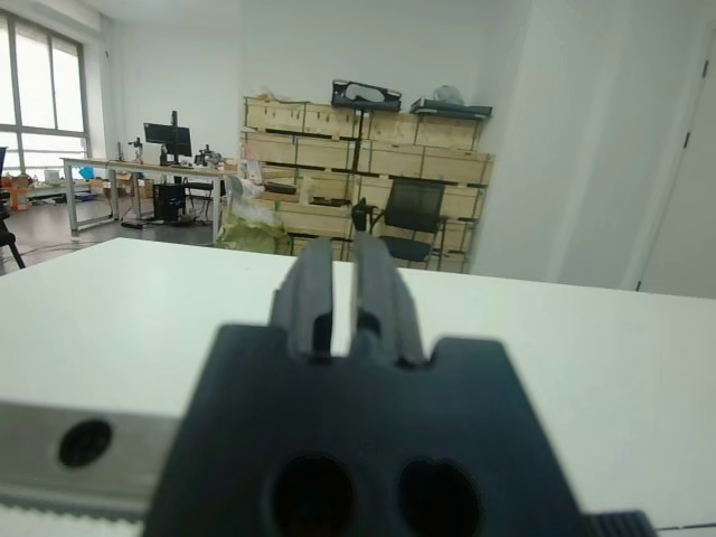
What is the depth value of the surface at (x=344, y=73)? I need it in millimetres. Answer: 2839 mm.
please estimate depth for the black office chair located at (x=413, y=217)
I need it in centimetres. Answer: 249.4 cm.
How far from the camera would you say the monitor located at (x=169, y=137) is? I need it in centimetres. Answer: 342.6 cm.
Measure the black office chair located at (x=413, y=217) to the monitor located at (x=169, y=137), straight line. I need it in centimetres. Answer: 270.1 cm.
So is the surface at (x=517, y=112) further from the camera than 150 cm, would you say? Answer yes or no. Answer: Yes.
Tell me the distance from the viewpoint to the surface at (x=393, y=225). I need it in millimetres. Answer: 2611 mm.
